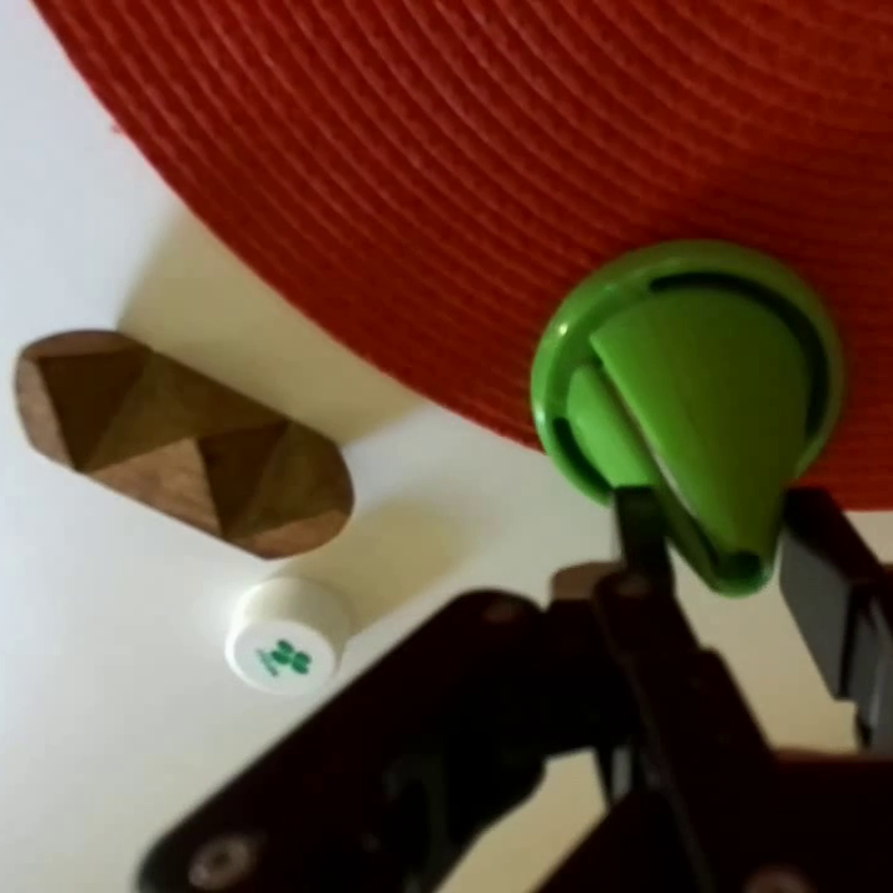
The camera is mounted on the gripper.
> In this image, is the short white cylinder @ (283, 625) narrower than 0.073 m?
Yes
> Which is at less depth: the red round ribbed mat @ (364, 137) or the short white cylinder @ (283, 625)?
red round ribbed mat
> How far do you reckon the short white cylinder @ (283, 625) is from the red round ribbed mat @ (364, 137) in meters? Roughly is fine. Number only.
0.12
